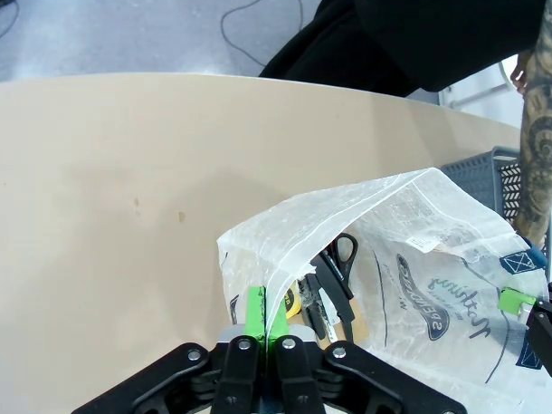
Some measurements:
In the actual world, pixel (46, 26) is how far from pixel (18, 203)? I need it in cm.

~134.5 cm.

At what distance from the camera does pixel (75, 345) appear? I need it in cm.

~33.9 cm.

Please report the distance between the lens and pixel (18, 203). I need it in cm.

~32.7 cm.

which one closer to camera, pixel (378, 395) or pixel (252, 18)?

Pixel (378, 395).

